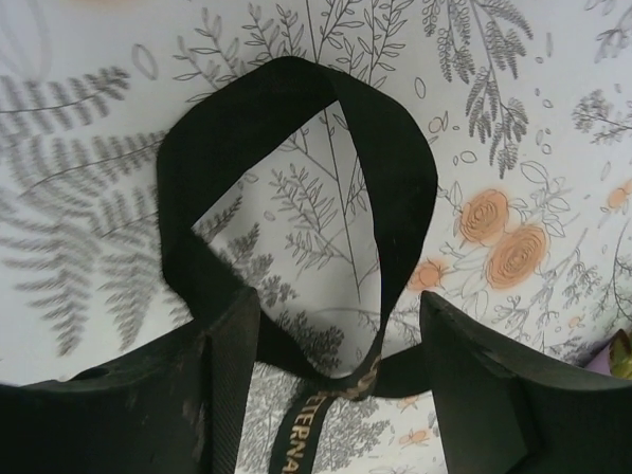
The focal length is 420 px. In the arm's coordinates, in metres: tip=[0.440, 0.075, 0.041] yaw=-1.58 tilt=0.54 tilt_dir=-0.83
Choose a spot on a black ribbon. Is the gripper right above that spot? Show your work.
Black ribbon: pixel (234, 128)
Going straight down, the gripper lands at: (312, 260)
Gap right in the image ≈ -0.026 m
Gap up in the image ≈ 0.058 m
Image right, in the arm's axes = (cos(yaw), sin(yaw)) = (cos(-1.58), sin(-1.58)) = (-0.009, -1.000)
Image up, in the arm's axes = (-sin(yaw), cos(yaw)) = (1.000, -0.009)
Move = gap right × image right + gap up × image up = -0.026 × (-0.009, -1.000) + 0.058 × (1.000, -0.009) = (0.058, 0.025) m
Target = tip + move = (0.440, 0.075) + (0.058, 0.025) = (0.498, 0.100) m
Distance to move = √(0.058² + 0.025²) = 0.063 m
Lined up (within 0.02 m)? 0.063 ≥ 0.02, so no
